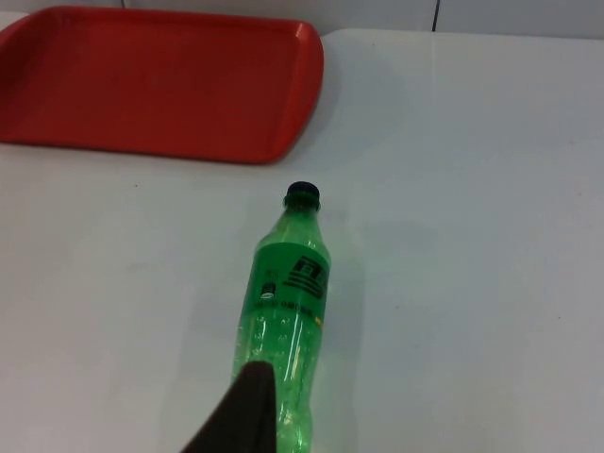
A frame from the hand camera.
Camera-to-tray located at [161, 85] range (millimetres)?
652 millimetres

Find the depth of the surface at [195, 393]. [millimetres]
415 millimetres

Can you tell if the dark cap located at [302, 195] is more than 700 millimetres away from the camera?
no

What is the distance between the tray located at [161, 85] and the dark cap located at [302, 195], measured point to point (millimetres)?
270 millimetres

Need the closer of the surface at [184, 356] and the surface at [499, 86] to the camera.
the surface at [184, 356]

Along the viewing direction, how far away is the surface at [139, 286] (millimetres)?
477 millimetres

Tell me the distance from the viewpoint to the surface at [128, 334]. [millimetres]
448 millimetres

